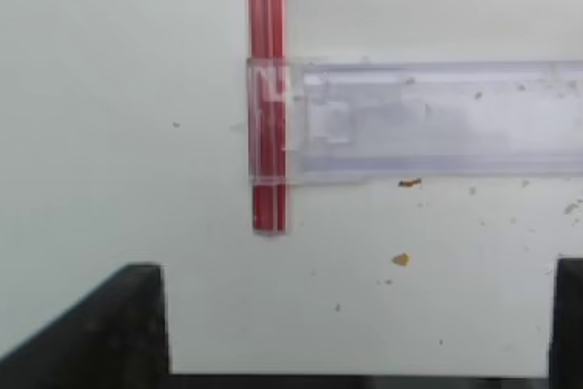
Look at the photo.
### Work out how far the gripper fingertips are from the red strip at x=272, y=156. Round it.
5 in

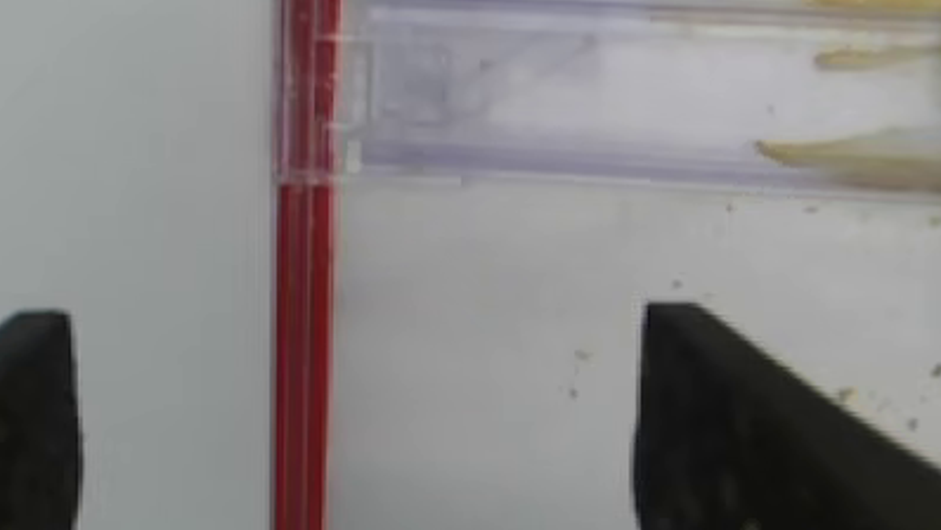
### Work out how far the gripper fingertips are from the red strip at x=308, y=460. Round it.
5 in

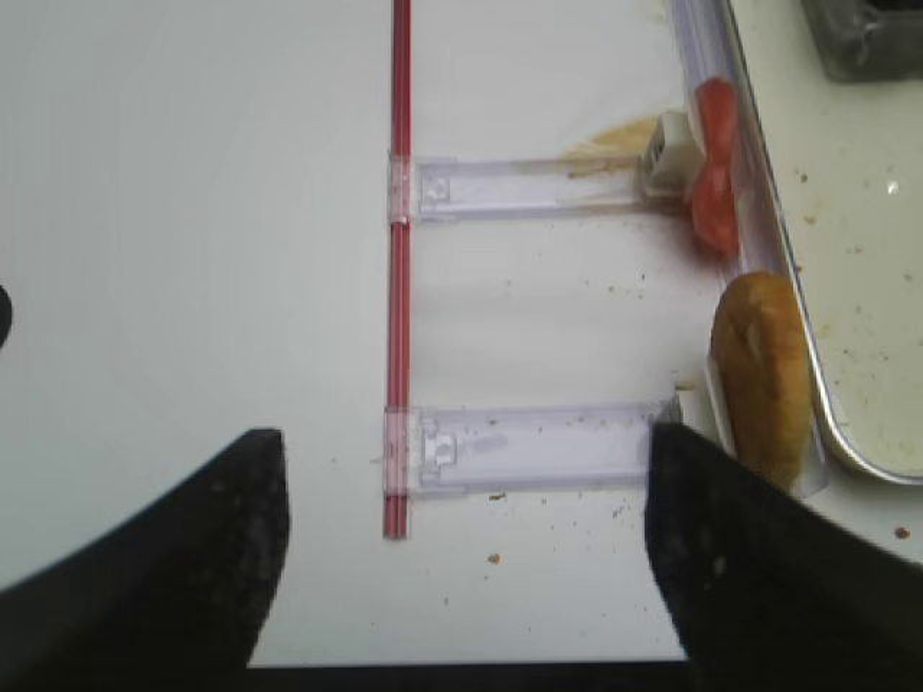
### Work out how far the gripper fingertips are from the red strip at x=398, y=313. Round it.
9 in

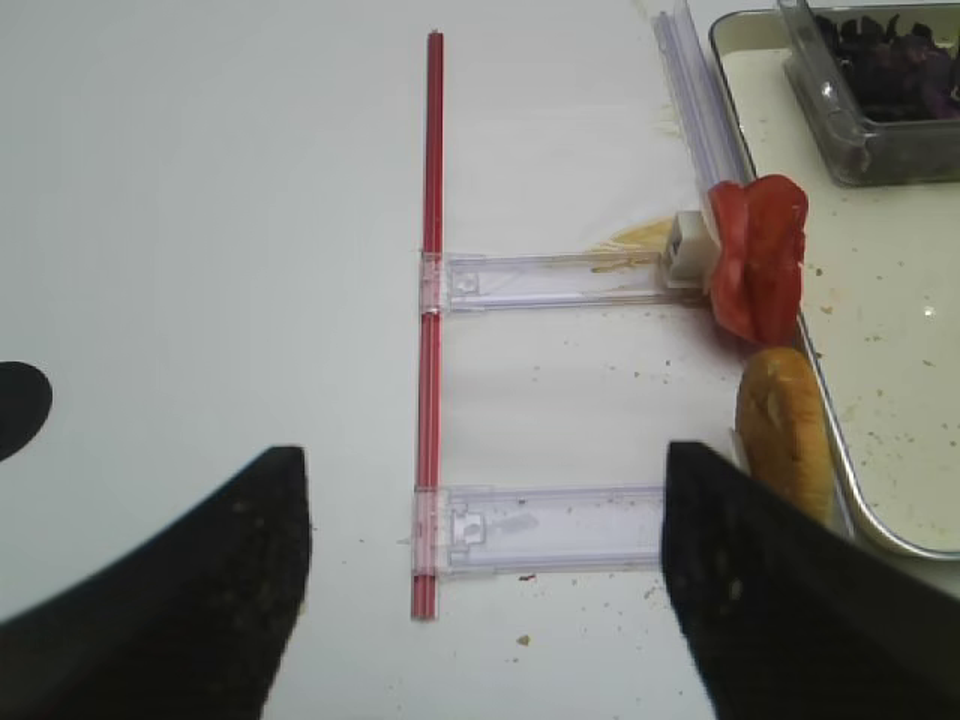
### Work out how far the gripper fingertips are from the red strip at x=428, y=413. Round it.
10 in

